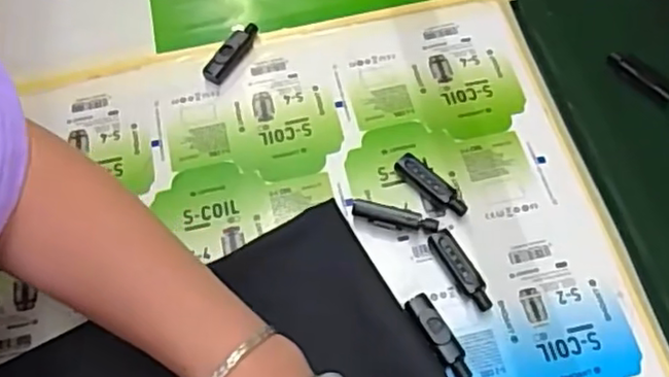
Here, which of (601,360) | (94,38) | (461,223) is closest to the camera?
(601,360)

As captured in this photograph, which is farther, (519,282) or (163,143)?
(163,143)

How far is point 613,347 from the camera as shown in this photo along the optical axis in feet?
1.345

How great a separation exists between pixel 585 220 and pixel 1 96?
354mm

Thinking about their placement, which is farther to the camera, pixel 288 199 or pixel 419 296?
pixel 288 199

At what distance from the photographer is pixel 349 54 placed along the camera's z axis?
0.525 metres

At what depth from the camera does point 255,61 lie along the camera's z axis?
52.6cm

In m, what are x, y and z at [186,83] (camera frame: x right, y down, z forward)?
(-0.111, -0.078, 0.517)

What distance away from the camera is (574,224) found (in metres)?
0.451

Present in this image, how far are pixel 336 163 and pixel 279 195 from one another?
4.6 cm

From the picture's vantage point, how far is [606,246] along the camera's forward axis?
444mm

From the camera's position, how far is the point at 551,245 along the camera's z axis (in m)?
0.441

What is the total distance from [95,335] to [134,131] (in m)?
0.159

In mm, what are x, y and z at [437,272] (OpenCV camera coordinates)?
(65, 53, 437)

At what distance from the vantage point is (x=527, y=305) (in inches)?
16.69

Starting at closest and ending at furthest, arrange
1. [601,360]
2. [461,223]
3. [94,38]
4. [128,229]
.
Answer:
1. [128,229]
2. [601,360]
3. [461,223]
4. [94,38]

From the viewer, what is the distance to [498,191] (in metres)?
0.464

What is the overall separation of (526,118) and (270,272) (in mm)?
211

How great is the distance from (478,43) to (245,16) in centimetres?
18.4

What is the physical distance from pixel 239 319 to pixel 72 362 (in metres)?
0.117

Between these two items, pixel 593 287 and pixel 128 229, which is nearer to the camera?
pixel 128 229

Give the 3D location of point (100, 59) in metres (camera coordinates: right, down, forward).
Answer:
(-0.181, -0.100, 0.534)

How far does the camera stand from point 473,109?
49.6 cm
